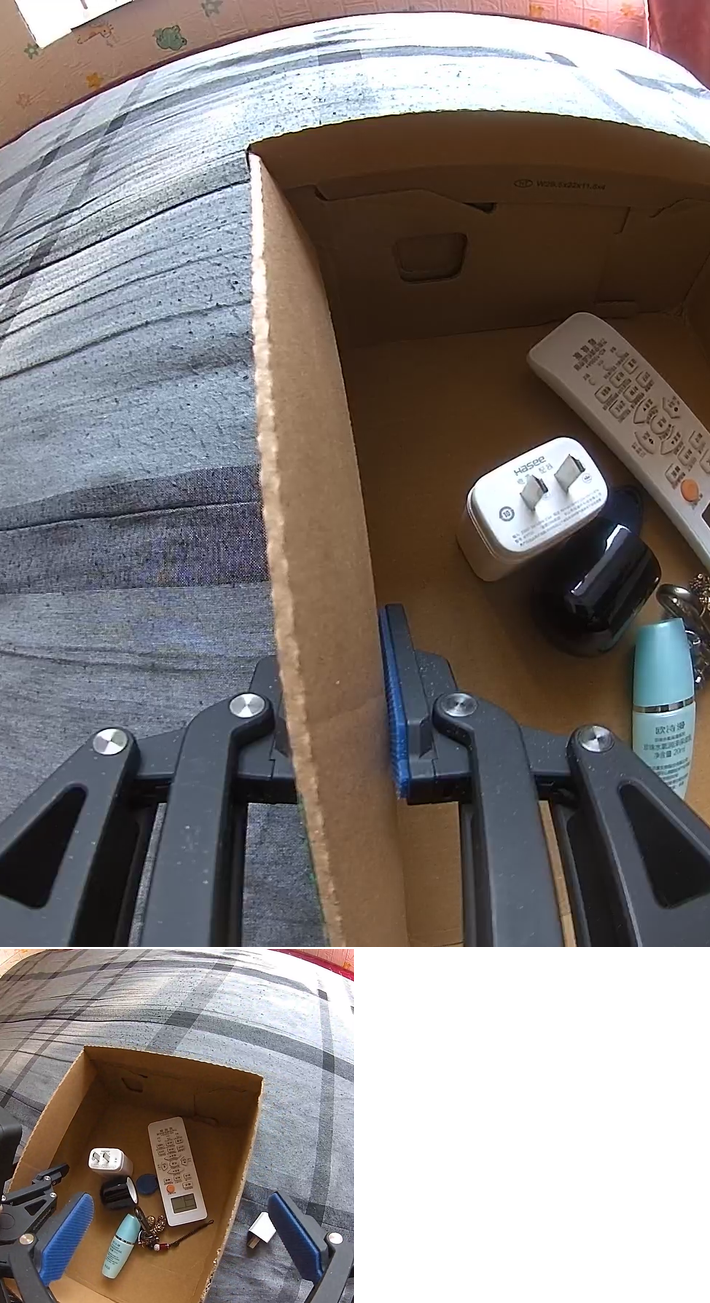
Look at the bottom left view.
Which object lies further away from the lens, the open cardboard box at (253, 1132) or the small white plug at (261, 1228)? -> the small white plug
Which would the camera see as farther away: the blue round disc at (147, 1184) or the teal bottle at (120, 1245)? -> the blue round disc
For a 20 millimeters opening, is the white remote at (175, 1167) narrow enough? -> no
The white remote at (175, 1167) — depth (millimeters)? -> 257 millimeters
